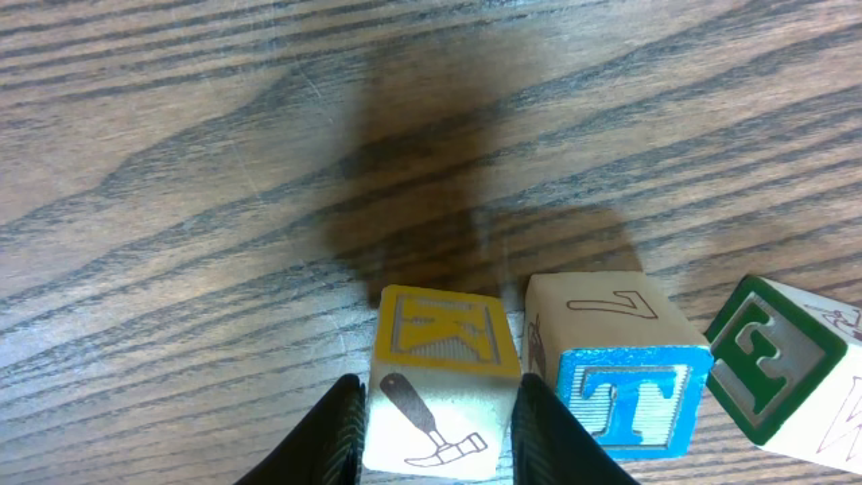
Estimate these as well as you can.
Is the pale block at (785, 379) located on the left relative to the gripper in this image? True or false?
false
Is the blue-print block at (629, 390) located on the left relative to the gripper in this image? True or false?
false
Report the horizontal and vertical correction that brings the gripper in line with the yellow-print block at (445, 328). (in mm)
right 4; up 14
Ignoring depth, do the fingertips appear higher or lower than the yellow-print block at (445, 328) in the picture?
lower
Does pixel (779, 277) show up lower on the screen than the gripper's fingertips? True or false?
false
